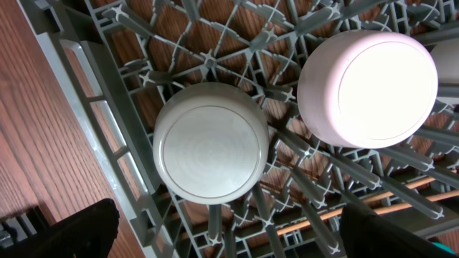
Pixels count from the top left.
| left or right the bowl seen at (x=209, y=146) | left |
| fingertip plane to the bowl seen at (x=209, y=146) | 10 cm |
